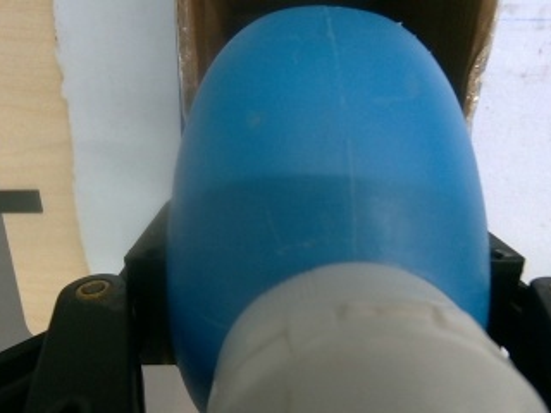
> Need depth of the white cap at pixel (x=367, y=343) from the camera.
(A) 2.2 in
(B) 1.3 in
A
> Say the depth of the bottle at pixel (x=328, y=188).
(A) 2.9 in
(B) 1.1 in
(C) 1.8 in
A
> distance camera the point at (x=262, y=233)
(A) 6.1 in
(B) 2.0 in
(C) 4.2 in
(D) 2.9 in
D
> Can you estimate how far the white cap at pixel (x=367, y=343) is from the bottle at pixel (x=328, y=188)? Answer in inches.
1.2 in
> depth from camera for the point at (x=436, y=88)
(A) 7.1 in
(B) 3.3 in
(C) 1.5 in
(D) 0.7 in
B
